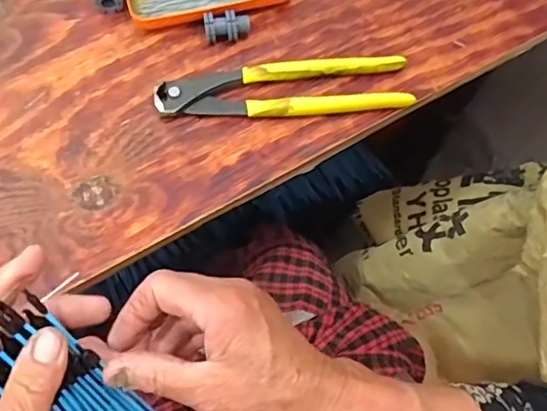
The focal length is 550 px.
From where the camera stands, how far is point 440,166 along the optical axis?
1.130 meters

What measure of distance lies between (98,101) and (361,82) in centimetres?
21.8

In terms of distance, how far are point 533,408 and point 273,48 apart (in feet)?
1.087

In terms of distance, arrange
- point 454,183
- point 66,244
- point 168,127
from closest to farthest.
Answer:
point 66,244 → point 168,127 → point 454,183

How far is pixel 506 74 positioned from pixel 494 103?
6.9cm

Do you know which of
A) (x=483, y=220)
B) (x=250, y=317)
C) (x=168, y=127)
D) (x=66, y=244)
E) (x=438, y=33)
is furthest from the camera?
(x=483, y=220)

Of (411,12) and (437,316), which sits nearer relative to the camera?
(411,12)

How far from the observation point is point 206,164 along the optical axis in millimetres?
427

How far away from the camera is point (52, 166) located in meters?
0.423

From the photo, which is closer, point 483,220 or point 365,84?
point 365,84

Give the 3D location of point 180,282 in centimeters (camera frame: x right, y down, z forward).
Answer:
(-5.2, 4.3, 30.6)

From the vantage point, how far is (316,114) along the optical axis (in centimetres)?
43.8

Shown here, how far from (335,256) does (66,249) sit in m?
0.716

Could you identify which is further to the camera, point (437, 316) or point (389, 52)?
point (437, 316)

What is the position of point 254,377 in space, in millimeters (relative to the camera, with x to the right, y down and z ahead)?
(-10, 90, 287)

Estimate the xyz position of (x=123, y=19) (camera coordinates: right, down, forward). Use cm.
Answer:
(-13.2, -16.4, 48.4)

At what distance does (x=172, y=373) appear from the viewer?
295mm

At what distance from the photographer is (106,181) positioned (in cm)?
41.9

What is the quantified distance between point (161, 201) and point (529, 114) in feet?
2.811

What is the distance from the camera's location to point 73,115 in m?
0.441

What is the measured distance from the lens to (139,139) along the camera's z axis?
0.434 metres

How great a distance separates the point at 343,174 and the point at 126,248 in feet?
2.287

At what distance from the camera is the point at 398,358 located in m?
0.581
